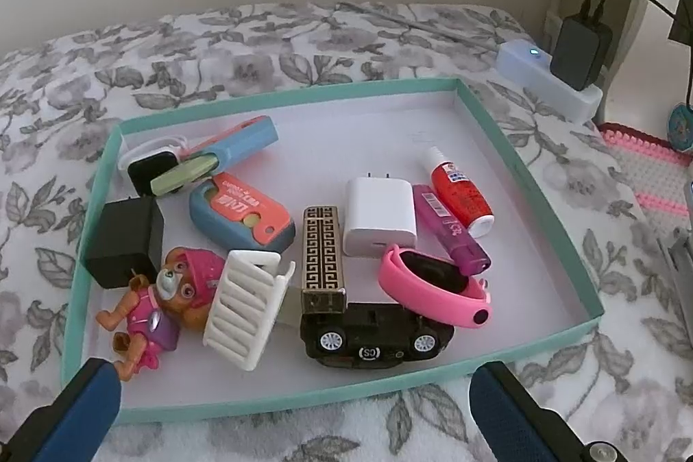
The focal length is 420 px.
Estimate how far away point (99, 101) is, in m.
0.398
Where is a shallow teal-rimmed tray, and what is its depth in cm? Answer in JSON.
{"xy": [567, 249], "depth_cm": 21.6}
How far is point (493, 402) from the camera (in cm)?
8.9
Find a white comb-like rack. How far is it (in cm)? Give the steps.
Location: (246, 307)
Edge pixels: (224, 358), (265, 252)
Apparent span = √((265 − 224)² + (358 − 252)²) = 114 px
Real span ≈ 5.6 cm
Depth = focal length × real span ÷ apparent span = 420 × 5.6 ÷ 114 = 20.6 cm
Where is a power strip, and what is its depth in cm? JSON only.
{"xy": [550, 77], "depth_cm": 33.1}
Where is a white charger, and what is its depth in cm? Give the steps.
Location: (380, 216)
Edge pixels: (343, 217), (415, 217)
Apparent span = 415 − 343 = 72 px
Real span ≈ 4.2 cm
Depth = focal length × real span ÷ apparent span = 420 × 4.2 ÷ 72 = 24.5 cm
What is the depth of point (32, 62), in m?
0.509
